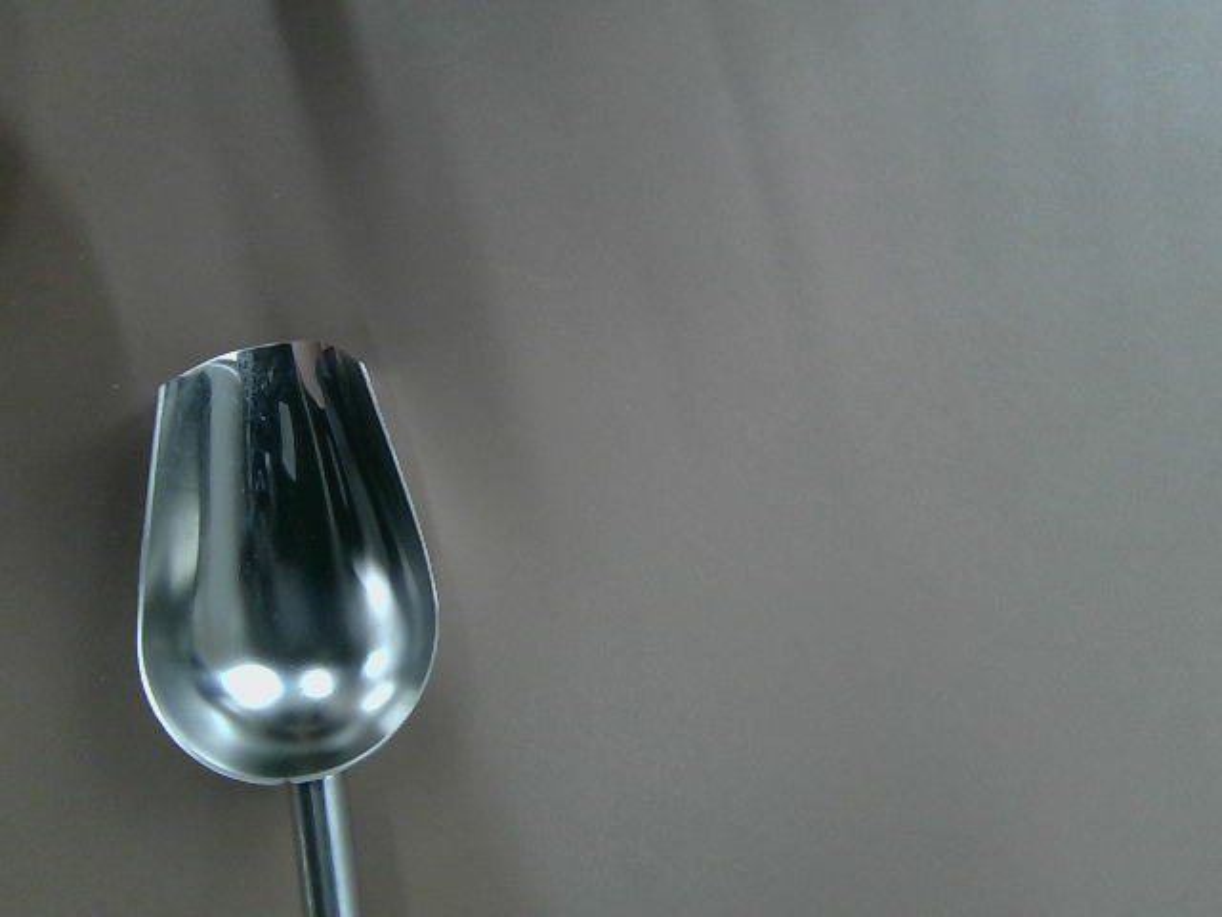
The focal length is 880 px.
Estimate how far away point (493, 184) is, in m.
0.327
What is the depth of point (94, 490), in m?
0.325
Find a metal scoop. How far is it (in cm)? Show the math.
Location: (289, 575)
Endpoints: (138, 629), (436, 629)
Size in the image = 436 − 138 = 298 px
Actual size ≈ 9.7 cm
Depth = focal length × actual size / size in the image = 880 × 9.7 / 298 = 28.6 cm
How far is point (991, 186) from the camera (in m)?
0.338
